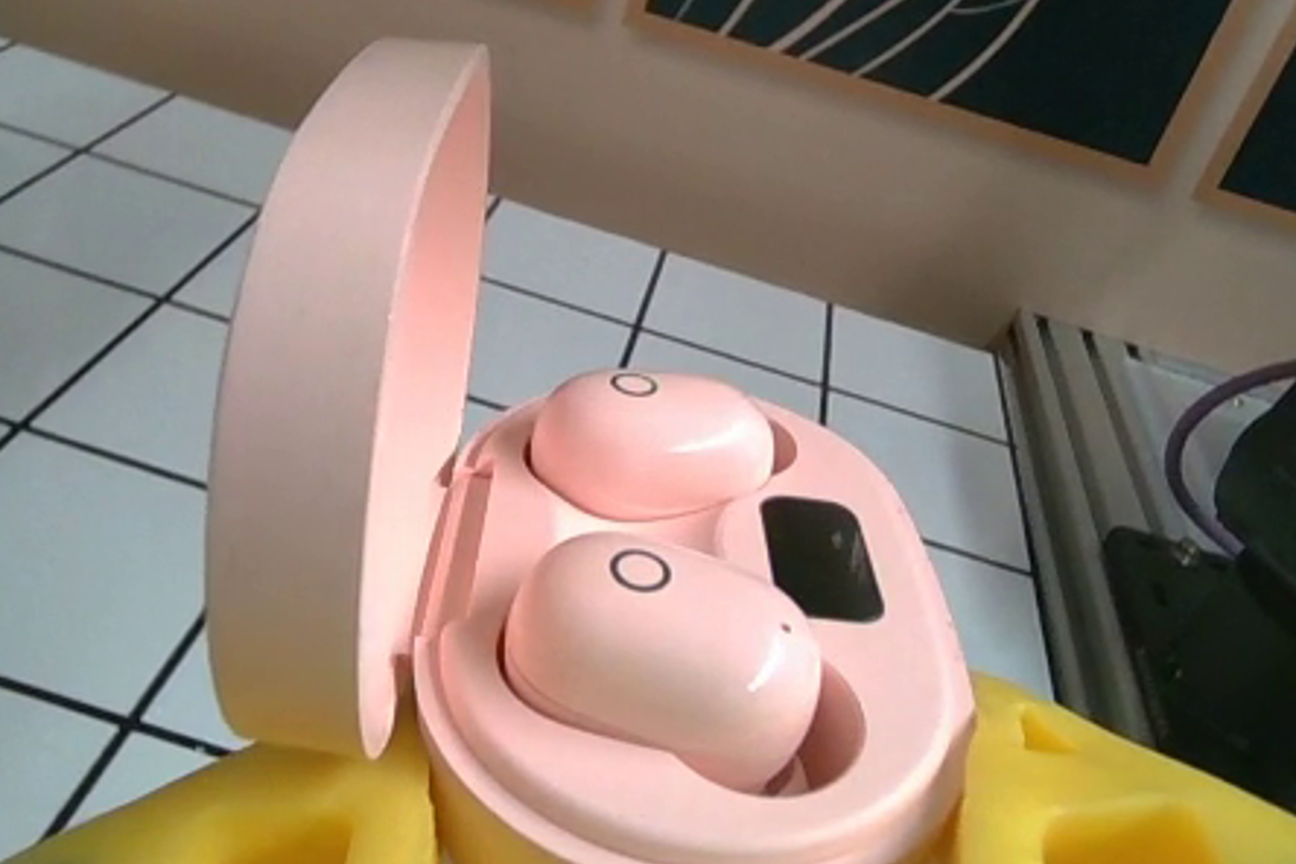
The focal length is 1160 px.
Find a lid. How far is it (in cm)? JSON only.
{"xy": [360, 284], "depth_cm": 6.3}
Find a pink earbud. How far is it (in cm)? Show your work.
Location: (658, 646)
Edge pixels: (519, 594), (815, 708)
Size in the image = √((815 − 519)² + (708 − 594)²) = 317 px
Real size ≈ 2.1 cm
Distance = focal length × real size ÷ size in the image = 1160 × 2.1 ÷ 317 = 7.7 cm
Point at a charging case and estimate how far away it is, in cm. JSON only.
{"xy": [375, 538], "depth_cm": 6.9}
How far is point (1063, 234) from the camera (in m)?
0.698
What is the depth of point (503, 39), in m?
0.690
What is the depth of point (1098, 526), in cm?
54.5
